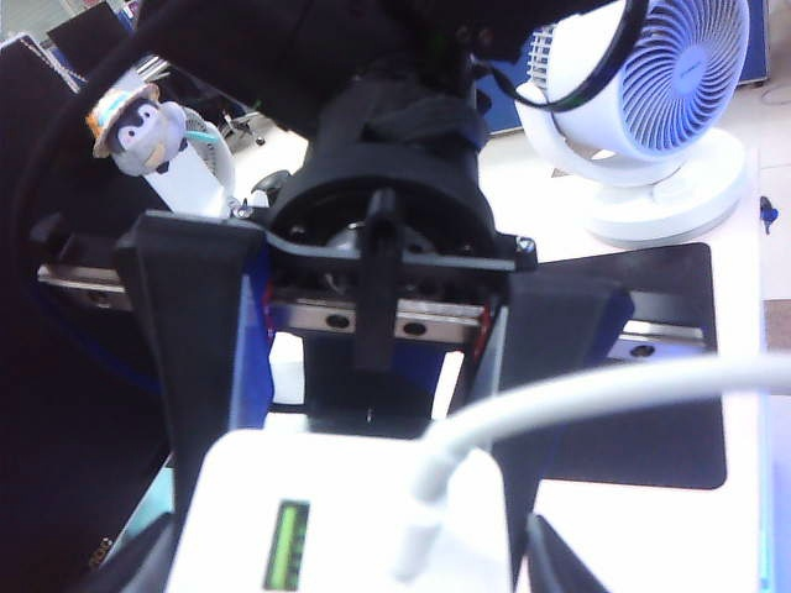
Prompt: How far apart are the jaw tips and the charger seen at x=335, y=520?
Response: roughly 2 centimetres

